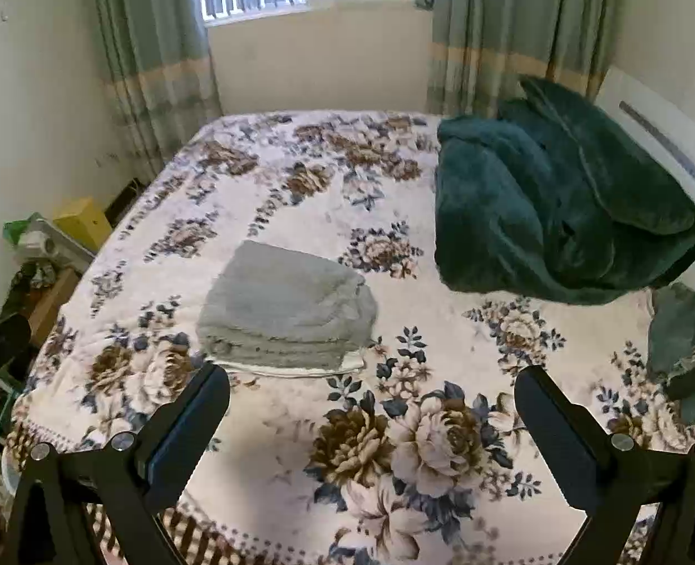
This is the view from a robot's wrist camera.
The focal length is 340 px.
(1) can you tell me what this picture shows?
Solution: a bed with a floral cover in a room with curtains, with a folded greyish cloth and a bunched-up dark green blanket on it, and two black gripper arms in the foreground.
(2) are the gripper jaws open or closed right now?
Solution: wide open
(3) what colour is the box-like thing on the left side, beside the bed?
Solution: it's yellow.
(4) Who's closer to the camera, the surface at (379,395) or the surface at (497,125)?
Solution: The surface at (379,395).
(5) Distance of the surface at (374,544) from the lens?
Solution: Roughly 16.0 inches.
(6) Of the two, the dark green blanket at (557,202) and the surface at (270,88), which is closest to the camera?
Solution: The dark green blanket at (557,202).
